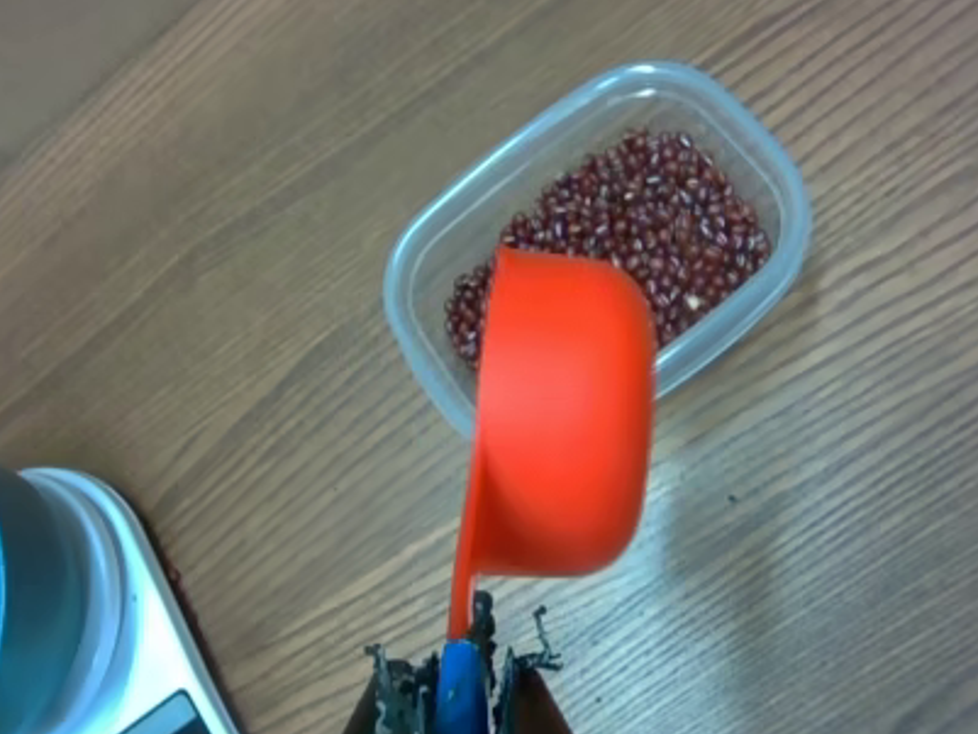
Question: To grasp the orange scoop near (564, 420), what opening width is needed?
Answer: 2.7 centimetres

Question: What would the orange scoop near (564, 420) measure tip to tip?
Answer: 5.2 centimetres

